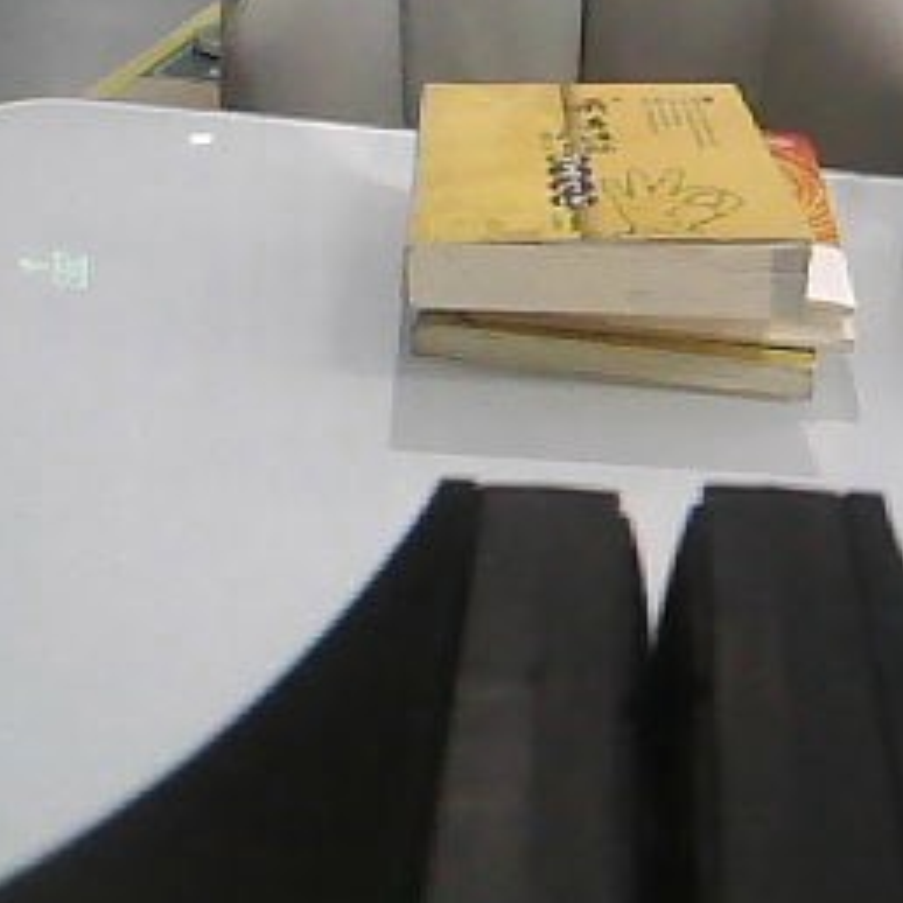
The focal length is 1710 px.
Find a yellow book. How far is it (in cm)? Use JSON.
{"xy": [624, 201], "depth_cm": 63.2}
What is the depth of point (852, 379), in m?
0.660
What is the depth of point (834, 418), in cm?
62.9
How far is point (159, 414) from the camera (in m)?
0.584
